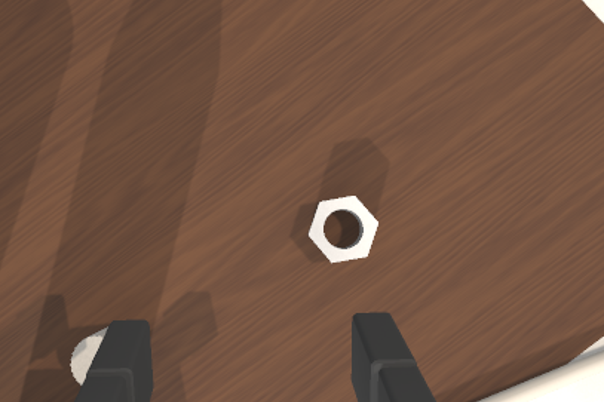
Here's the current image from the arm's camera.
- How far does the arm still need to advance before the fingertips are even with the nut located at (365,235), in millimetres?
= 87
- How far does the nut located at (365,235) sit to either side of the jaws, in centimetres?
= 4.9 right
